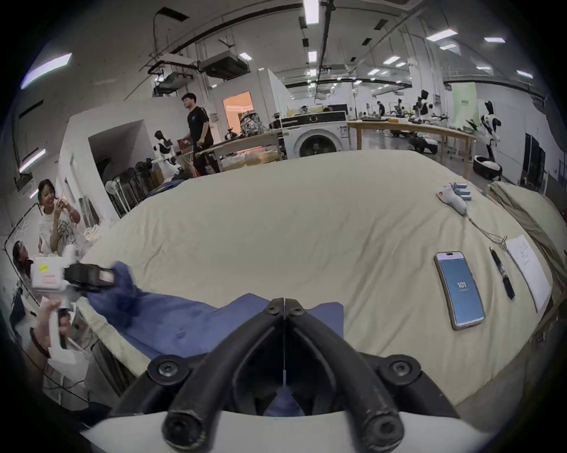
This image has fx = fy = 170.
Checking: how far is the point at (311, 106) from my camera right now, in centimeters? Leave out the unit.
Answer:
631.5
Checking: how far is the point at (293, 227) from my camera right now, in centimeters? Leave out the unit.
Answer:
40.2
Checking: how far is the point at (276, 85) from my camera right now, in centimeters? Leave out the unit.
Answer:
513.5
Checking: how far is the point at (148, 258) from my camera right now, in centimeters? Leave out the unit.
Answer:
40.7
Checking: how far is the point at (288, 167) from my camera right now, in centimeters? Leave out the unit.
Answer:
85.5
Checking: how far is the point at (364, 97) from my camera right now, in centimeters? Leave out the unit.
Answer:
535.4
